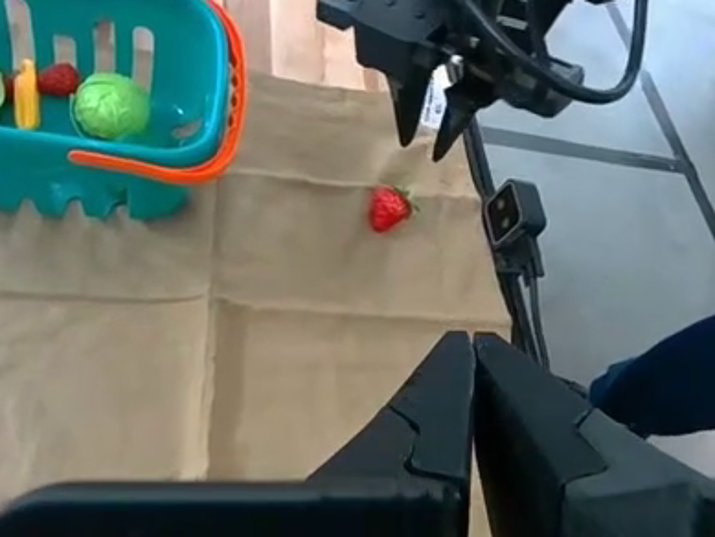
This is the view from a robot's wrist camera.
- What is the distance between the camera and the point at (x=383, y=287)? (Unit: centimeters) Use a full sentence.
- From the viewpoint of this photo, the point at (x=383, y=287) is 45.5 centimeters away.
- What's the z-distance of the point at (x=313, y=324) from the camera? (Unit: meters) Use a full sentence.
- The estimated depth of the point at (x=313, y=324) from the camera is 0.425 meters.
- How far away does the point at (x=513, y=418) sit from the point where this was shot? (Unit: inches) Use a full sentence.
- The camera sees the point at (x=513, y=418) at a depth of 2.9 inches.
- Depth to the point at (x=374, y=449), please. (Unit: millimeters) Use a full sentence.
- Seen from the camera, the point at (x=374, y=449) lies at a depth of 64 millimeters.
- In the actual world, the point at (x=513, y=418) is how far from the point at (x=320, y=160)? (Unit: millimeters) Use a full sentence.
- The segment joining the point at (x=513, y=418) and the point at (x=320, y=160) has a length of 443 millimeters.
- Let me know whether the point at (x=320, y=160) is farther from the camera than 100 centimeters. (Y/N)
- N
